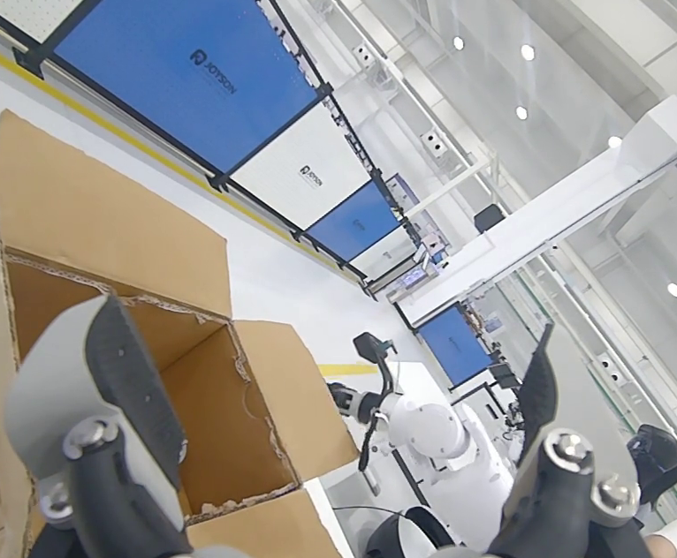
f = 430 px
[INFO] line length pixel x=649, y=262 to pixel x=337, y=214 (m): 7.39
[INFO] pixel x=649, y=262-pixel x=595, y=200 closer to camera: pixel x=595, y=200
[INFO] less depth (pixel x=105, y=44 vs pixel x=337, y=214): pixel x=105, y=44
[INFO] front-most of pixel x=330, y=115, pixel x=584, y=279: pixel x=330, y=115
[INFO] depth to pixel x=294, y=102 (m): 3.14
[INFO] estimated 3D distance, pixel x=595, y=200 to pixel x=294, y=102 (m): 6.22
